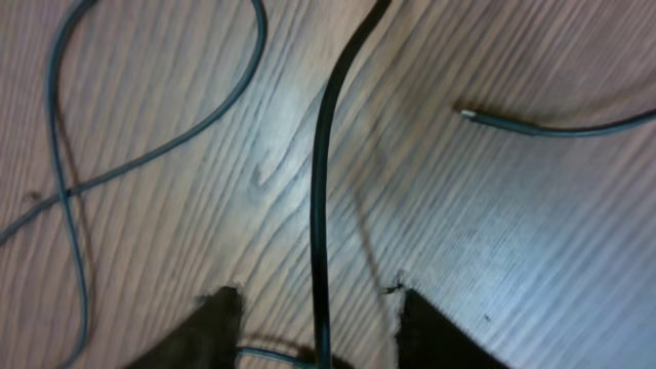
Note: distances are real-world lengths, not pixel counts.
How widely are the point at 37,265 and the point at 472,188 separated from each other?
0.271 m

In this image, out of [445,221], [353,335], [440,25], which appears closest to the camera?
[440,25]

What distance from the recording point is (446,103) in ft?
0.543

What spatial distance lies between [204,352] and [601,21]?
0.203 metres

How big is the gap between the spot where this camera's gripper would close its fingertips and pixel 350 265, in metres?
0.099

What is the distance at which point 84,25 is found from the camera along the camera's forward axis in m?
0.174

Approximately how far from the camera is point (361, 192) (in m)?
0.181

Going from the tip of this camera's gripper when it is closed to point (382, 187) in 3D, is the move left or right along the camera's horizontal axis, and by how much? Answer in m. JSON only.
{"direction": "right", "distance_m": 0.031}

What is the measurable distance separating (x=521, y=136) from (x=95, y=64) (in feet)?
0.743

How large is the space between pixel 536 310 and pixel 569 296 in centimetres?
1.9

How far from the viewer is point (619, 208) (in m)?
0.170

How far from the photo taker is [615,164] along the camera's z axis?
165mm

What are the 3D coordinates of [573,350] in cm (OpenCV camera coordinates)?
(14.4, 9.7, 19.1)

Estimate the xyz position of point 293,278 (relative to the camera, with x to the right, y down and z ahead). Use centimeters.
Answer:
(-1.9, 5.6, 19.7)

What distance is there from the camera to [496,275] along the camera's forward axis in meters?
0.185

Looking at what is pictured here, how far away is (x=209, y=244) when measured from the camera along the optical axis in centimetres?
19.7

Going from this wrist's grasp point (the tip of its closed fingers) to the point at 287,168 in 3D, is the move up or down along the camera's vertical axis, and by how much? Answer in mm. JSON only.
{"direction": "up", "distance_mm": 43}

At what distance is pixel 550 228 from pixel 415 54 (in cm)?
11.6

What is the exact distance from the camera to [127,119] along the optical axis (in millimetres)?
184

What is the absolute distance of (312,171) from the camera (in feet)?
0.565

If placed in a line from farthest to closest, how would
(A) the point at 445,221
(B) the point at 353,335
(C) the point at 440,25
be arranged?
(B) the point at 353,335
(A) the point at 445,221
(C) the point at 440,25

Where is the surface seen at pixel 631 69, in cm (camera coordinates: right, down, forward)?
(14.3, -5.3, 15.4)

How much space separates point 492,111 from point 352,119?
2.75 inches

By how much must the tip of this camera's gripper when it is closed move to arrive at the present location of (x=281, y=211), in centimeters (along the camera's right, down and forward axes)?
(-2.4, -1.9, 9.3)

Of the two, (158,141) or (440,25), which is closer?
(440,25)

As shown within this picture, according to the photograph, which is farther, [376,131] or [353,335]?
[353,335]

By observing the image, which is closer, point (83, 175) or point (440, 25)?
point (440, 25)
